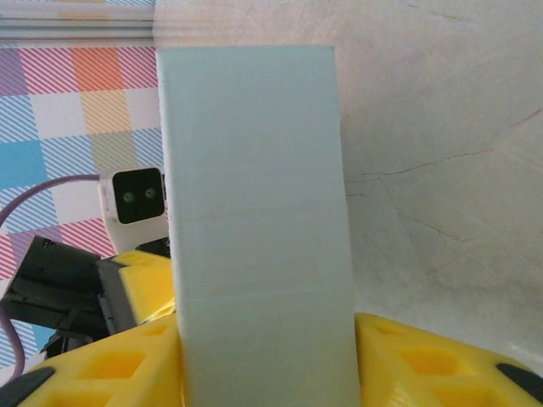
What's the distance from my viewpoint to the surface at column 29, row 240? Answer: 65.8 cm
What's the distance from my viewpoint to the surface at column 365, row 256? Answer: 14.7 cm
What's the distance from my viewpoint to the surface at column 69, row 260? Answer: 28.9 cm
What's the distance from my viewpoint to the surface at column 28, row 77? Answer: 64.4 cm
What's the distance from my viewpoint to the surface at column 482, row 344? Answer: 10.0 cm
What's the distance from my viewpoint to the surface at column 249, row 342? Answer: 7.8 cm
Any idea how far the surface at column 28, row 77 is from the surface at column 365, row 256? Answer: 76.1 cm
